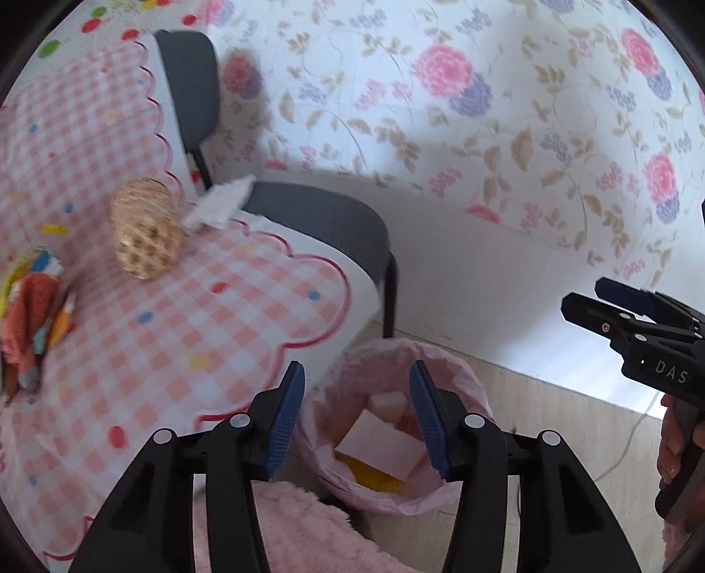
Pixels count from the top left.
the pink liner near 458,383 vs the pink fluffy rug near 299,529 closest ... the pink fluffy rug
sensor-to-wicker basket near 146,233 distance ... 18.6 cm
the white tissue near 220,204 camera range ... 32.8 cm
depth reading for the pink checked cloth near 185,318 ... 18.2 cm
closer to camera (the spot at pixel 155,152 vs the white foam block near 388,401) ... the spot at pixel 155,152
